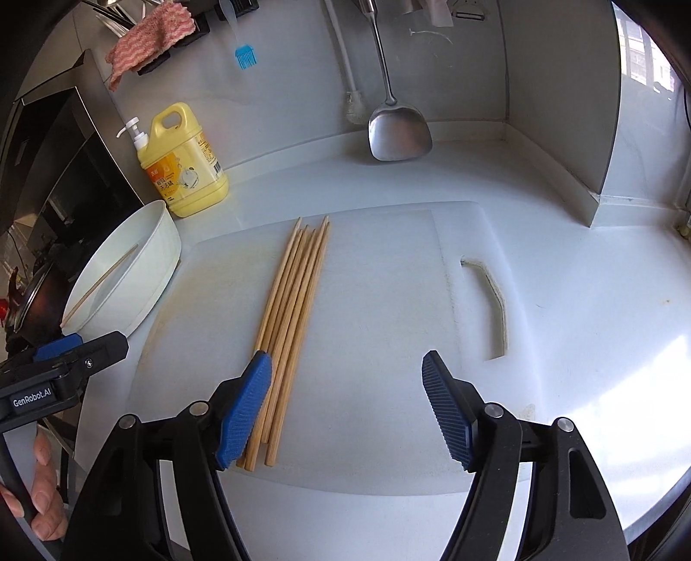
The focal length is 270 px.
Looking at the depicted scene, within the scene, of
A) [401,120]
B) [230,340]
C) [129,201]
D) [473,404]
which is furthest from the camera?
[129,201]

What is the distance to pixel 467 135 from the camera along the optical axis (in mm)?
385

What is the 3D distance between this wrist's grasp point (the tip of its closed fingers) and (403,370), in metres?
0.062

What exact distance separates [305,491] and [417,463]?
0.075 m

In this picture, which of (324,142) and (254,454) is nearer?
(254,454)

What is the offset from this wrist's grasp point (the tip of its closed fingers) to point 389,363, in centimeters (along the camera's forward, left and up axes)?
(5.1, -2.8, -1.2)

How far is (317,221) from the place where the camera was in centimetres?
29.9

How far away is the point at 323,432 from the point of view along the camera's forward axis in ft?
0.527

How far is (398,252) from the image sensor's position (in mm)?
242

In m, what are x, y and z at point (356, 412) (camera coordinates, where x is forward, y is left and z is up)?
(0.165, -0.006, -0.079)

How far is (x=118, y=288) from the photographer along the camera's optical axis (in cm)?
23.6

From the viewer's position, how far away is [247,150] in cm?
43.9

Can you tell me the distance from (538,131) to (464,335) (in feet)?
1.199

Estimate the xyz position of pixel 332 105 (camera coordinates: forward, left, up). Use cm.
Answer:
(37.5, 2.5, 32.5)

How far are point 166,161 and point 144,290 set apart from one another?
250 mm

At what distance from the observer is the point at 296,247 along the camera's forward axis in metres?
0.273

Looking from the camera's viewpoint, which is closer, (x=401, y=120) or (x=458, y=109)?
(x=401, y=120)

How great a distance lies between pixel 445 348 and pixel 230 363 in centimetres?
17.6

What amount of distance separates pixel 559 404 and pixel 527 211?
0.736ft

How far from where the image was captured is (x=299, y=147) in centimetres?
43.1

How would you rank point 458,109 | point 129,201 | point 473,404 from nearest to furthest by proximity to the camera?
point 473,404 < point 458,109 < point 129,201

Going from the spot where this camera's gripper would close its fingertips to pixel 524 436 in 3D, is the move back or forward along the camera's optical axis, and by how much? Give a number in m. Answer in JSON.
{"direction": "back", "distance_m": 0.067}

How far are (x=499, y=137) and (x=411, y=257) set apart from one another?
372 millimetres

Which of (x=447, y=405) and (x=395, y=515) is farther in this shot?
(x=395, y=515)

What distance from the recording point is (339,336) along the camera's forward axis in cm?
20.3

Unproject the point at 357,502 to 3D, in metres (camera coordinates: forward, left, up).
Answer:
(0.128, -0.006, -0.130)

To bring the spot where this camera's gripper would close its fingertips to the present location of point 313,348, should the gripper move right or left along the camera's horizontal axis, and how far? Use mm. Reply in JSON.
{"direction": "left", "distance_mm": 27}
